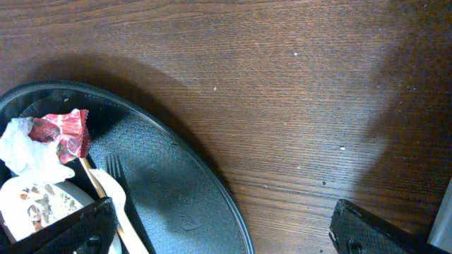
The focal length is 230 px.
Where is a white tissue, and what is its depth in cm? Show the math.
Pixel: (29, 156)
Opposite edges: (18, 174), (47, 142)
Size in pixels = √((47 - 18)² + (174 - 142)²) = 43 px
Actual size ≈ 4.8 cm
Depth = focal length × actual size / size in pixels = 230 × 4.8 / 43 = 25.7 cm
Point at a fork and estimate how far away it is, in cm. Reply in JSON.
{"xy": [114, 190], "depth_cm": 25.4}
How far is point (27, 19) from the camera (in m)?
0.218
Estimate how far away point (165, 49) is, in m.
0.187
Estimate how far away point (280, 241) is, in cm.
22.2
